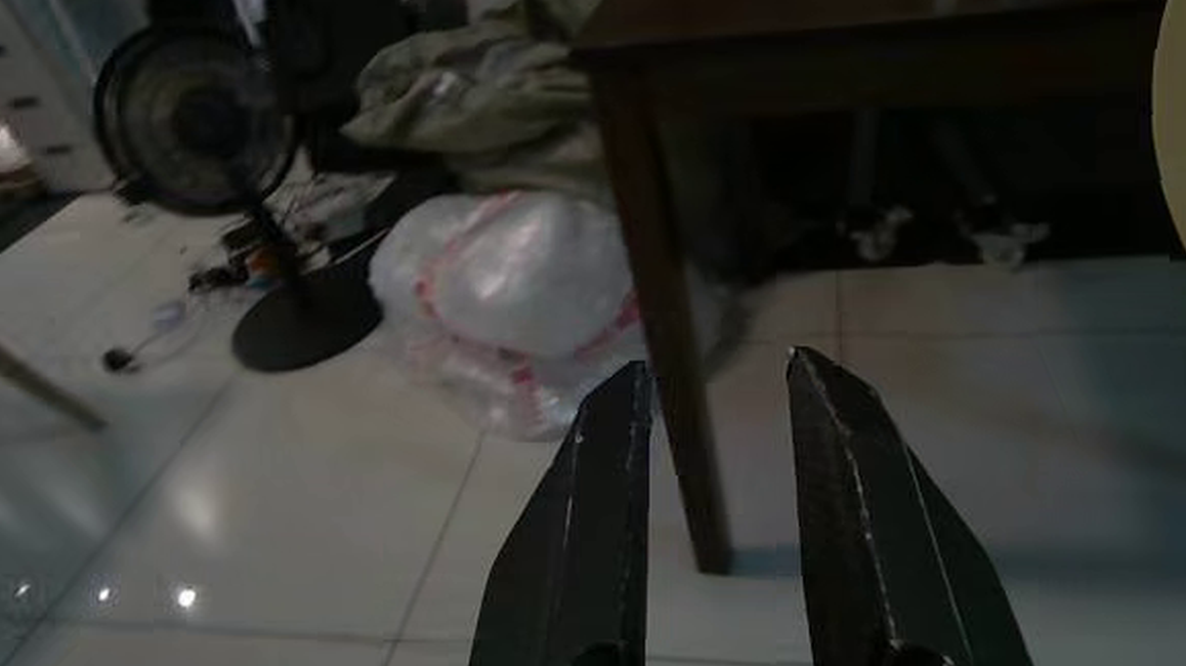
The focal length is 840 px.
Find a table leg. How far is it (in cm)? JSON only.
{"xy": [633, 150], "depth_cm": 66.1}
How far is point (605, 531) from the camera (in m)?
0.076
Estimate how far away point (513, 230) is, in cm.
114.6
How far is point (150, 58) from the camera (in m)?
1.235
